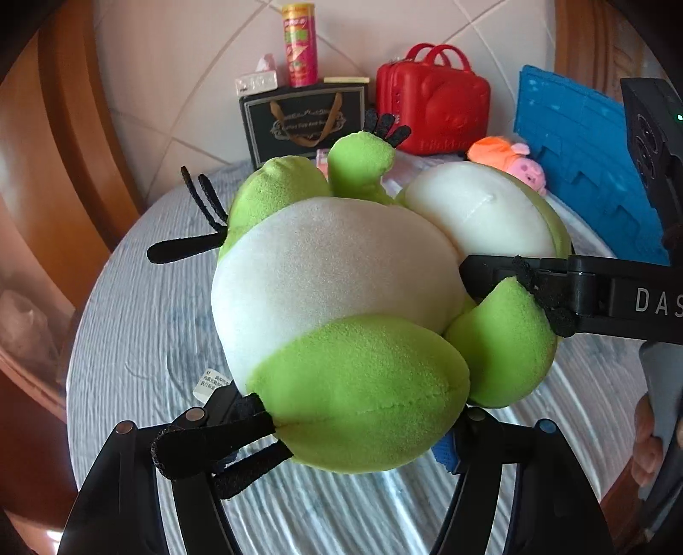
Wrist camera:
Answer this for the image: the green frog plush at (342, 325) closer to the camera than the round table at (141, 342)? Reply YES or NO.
YES.

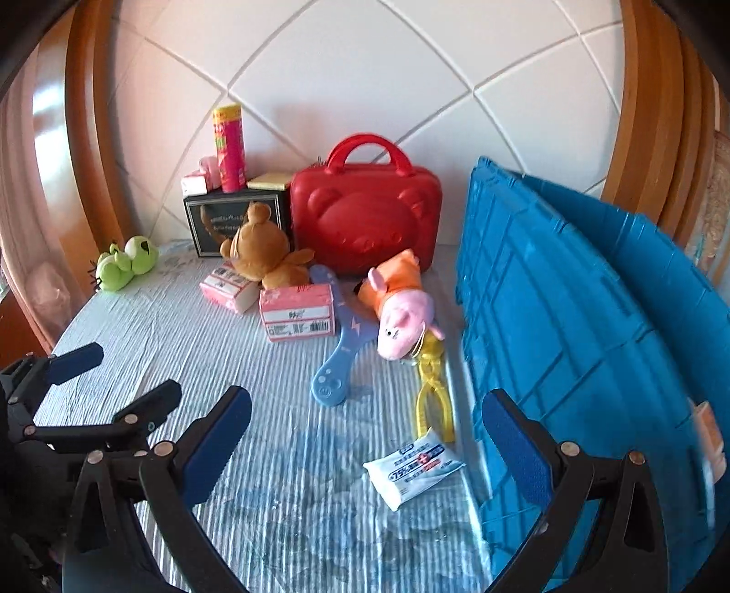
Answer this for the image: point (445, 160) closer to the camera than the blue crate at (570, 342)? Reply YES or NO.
NO.

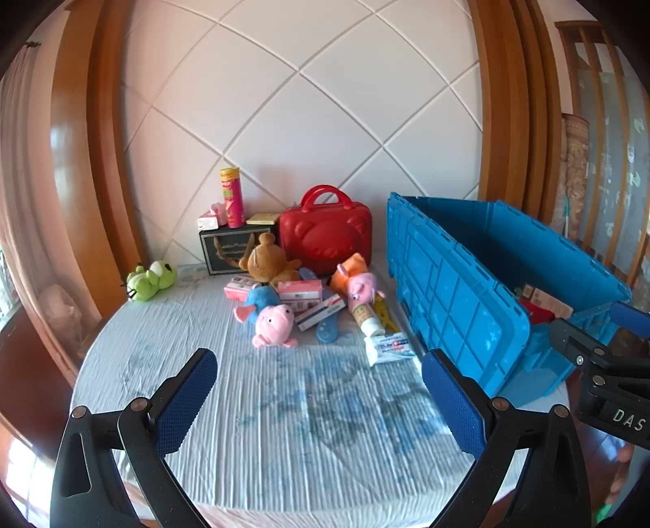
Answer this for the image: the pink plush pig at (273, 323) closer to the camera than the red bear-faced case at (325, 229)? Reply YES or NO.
YES.

